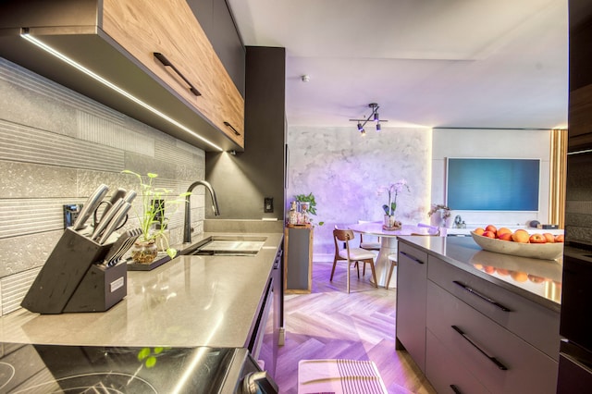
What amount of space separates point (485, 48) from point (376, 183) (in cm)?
293

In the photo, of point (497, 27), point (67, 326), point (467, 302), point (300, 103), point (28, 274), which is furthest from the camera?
point (300, 103)

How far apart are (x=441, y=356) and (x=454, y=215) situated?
159 inches

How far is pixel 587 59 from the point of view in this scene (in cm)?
64

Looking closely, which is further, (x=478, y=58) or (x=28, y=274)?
(x=478, y=58)

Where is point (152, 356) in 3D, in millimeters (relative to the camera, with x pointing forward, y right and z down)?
(466, -273, 302)

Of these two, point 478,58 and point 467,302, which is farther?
point 478,58

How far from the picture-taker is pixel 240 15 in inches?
69.6

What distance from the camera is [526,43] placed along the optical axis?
208 centimetres

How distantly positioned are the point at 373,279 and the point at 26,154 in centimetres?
356

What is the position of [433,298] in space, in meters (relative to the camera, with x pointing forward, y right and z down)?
(1.50, 0.84, 0.62)

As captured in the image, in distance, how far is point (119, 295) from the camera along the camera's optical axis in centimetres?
71

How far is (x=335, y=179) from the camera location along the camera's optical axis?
15.8 ft

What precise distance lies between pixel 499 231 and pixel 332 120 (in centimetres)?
336

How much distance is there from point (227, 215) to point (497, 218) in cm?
522

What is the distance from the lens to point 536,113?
3879 millimetres

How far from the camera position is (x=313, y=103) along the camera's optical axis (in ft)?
11.6

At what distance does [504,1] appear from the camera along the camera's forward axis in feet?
5.14

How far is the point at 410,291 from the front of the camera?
1800 millimetres

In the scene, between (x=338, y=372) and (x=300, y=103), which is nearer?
(x=338, y=372)

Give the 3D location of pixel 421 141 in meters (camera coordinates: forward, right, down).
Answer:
(4.86, 2.48, -1.09)

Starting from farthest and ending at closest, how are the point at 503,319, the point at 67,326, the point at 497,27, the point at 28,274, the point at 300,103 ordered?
the point at 300,103 > the point at 497,27 > the point at 503,319 > the point at 28,274 > the point at 67,326

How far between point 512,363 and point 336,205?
153 inches
